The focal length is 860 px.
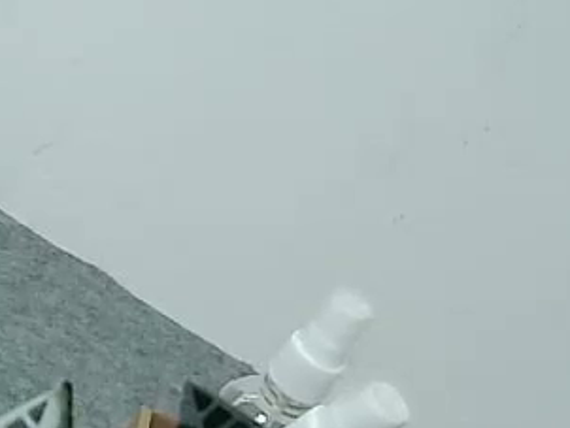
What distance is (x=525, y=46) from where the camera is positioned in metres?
0.455

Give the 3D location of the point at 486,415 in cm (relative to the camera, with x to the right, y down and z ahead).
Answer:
(11.9, 12.1, 53.1)

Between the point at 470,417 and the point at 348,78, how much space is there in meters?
0.219

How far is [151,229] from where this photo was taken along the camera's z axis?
20.71 inches

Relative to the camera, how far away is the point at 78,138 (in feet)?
1.673

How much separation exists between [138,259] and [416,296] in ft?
0.558

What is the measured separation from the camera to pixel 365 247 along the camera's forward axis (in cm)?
51.0

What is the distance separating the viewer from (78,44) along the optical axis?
1.600ft

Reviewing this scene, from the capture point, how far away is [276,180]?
1.652ft

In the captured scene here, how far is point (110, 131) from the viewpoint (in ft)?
1.658

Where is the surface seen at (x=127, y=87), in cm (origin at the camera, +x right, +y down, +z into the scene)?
(-9.1, -7.4, 49.3)

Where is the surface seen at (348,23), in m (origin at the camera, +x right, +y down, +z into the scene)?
(0.032, -0.099, 0.465)

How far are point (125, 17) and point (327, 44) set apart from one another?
0.113 m

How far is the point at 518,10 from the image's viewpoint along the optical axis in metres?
0.449

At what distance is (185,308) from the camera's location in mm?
542

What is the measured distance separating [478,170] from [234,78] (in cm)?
14.1

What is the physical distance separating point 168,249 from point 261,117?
10.3 centimetres

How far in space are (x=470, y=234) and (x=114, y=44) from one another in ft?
0.744
